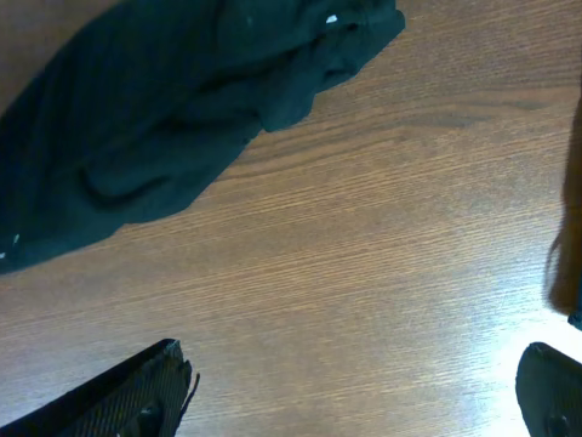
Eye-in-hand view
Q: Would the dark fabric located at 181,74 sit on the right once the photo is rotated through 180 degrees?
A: yes
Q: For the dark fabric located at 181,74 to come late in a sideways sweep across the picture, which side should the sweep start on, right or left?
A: right
